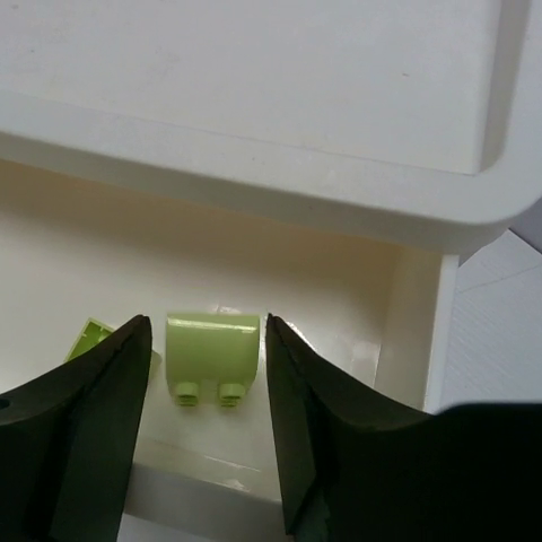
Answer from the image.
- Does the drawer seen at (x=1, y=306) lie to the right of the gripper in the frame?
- no
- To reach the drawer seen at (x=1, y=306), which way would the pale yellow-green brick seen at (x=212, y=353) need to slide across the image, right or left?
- left
